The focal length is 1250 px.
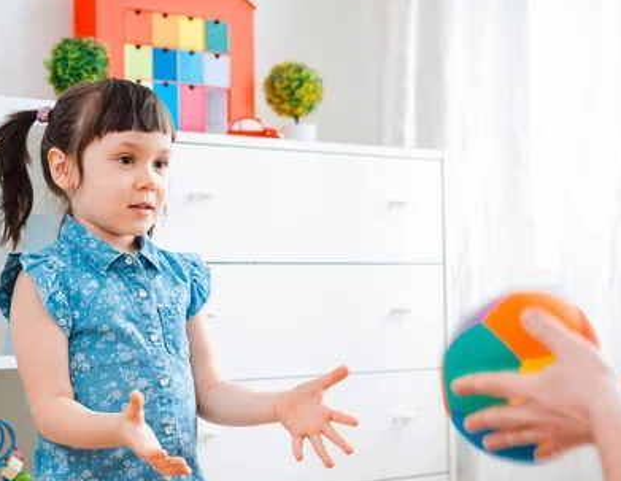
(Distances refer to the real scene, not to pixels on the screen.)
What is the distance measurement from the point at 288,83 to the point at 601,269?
780 mm

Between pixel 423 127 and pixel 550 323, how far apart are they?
1.98 metres

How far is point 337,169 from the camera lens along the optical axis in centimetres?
259

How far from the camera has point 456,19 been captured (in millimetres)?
2876

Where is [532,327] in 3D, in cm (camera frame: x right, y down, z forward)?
(19, 7, 106)

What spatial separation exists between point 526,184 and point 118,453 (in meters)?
1.36

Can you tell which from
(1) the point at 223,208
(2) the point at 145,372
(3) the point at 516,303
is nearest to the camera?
(3) the point at 516,303

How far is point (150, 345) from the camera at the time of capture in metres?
1.66

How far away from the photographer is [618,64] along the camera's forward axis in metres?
2.53

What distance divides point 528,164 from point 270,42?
0.77 metres

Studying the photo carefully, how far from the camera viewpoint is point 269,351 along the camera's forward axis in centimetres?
245

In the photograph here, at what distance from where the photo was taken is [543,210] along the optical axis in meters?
2.72

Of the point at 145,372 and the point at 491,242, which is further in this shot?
the point at 491,242

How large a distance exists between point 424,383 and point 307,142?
590 mm

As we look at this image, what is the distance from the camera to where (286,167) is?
2.50 metres

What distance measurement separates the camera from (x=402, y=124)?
2.99 m

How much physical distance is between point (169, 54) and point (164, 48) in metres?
0.02

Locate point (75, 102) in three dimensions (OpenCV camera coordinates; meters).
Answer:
(-0.32, -0.19, 1.72)

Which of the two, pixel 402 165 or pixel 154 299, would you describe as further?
pixel 402 165

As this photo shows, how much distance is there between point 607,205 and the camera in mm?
2554

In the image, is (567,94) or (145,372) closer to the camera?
(145,372)

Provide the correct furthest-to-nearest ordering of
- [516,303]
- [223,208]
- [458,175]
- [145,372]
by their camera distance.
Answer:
[458,175] > [223,208] > [145,372] > [516,303]

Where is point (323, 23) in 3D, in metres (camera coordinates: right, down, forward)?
(0.03, -0.56, 3.21)
